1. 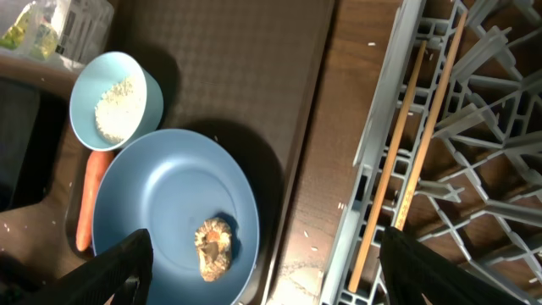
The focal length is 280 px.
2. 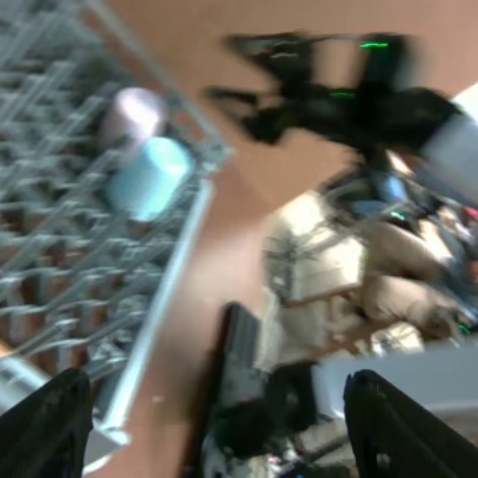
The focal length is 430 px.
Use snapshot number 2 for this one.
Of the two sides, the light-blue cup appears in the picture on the left.
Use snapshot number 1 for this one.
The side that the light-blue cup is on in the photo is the left.
